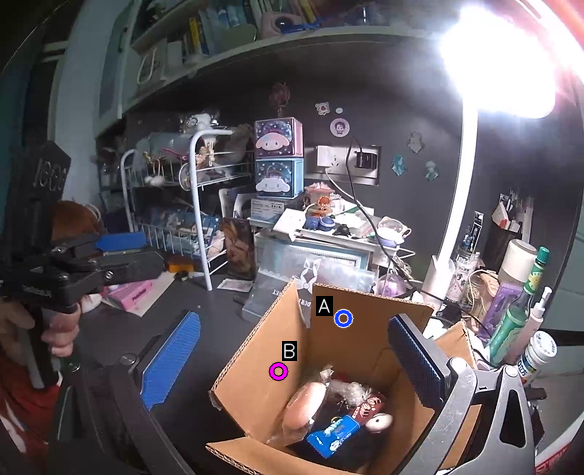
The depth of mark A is 23.5 cm.
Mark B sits 20.4 cm from the camera.
